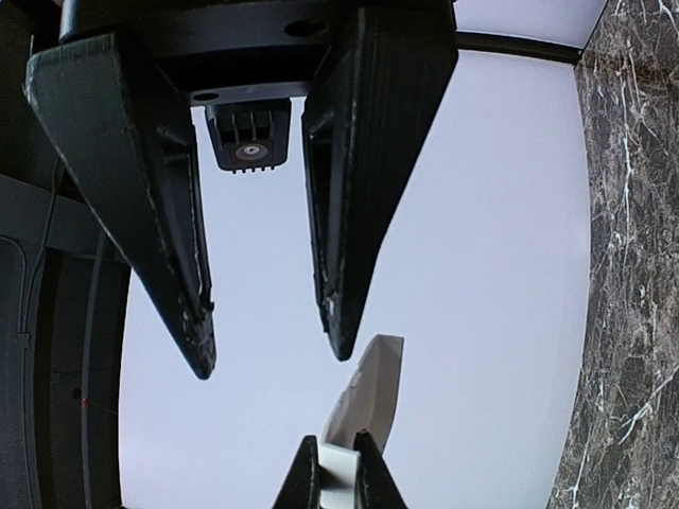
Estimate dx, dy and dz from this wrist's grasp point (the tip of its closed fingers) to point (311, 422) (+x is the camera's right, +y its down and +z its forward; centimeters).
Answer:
(-3.8, 25.1, 52.8)

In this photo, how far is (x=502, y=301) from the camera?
57.0 centimetres

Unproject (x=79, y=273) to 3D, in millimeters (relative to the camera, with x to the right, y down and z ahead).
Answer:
(-1683, 114, 2036)

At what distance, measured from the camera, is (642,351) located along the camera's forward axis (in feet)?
1.032

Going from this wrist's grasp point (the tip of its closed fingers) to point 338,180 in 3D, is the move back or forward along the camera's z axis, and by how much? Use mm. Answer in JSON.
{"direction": "back", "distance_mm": 25}

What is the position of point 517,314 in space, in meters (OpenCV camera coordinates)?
(0.317, 0.099, 0.559)

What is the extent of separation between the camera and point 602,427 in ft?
1.202

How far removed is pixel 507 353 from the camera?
553mm

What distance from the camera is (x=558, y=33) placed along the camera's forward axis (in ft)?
1.810

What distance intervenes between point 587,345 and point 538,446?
20.0cm

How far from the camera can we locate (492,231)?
23.35 inches

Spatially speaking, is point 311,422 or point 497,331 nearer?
point 497,331

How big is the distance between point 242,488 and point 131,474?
323mm

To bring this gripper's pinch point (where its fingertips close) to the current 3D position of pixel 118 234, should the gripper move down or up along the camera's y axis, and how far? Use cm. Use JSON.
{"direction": "up", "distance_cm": 5.8}

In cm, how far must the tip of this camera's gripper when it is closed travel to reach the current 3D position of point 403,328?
53.6

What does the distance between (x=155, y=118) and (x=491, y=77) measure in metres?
0.761

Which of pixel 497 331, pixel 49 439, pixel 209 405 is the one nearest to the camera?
pixel 497 331

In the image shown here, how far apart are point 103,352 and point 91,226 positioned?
912 mm

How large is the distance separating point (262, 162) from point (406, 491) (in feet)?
2.076

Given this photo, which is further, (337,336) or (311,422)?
(311,422)

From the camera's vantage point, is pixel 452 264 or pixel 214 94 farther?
pixel 452 264

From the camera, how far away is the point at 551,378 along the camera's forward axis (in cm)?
52.3

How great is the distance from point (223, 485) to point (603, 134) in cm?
97.3

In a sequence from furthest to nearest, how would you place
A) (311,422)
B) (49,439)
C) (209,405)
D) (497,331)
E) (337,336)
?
(49,439), (209,405), (311,422), (497,331), (337,336)

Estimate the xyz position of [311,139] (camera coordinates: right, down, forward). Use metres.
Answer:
(-0.006, -0.033, 0.101)

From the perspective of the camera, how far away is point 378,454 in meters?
0.078

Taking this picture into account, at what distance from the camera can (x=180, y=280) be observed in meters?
0.071
